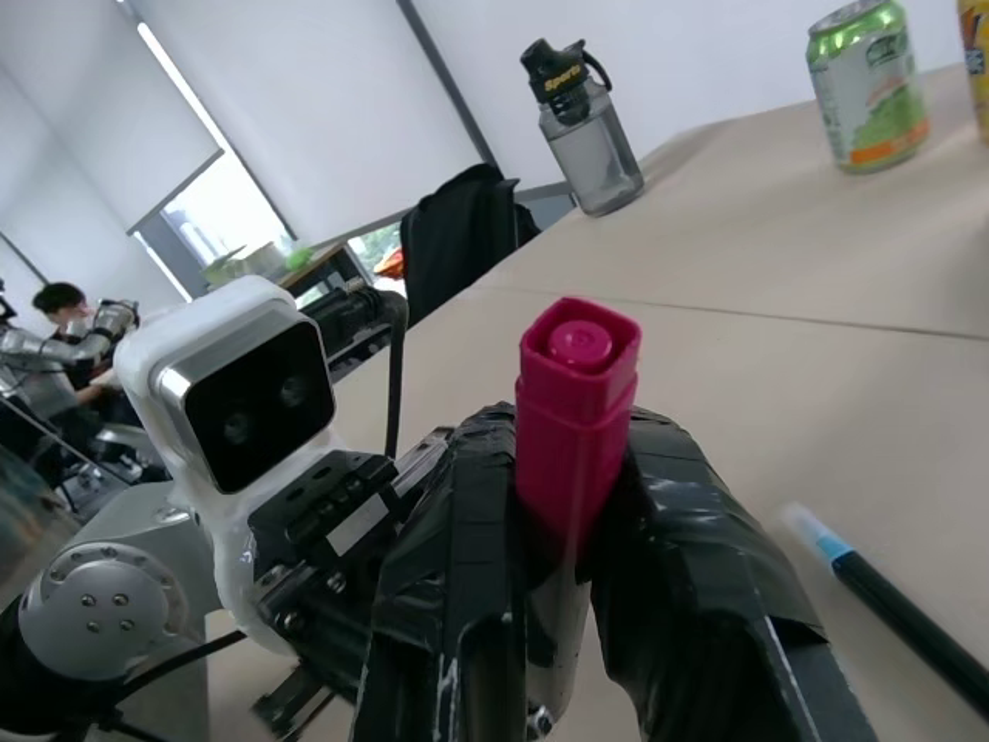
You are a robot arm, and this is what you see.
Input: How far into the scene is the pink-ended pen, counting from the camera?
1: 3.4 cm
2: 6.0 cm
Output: 2
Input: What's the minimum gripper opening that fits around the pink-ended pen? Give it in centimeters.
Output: 1.2 cm.
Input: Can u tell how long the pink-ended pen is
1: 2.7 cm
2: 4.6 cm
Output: 1
